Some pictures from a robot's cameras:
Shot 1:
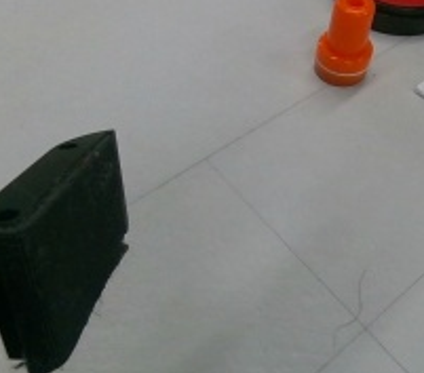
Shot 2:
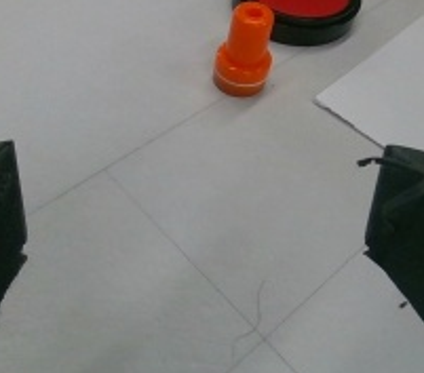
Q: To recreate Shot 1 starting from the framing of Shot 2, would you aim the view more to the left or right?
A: Left.
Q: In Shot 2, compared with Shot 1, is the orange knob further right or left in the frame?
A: Left.
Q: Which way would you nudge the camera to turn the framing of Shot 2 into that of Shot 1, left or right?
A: Left.
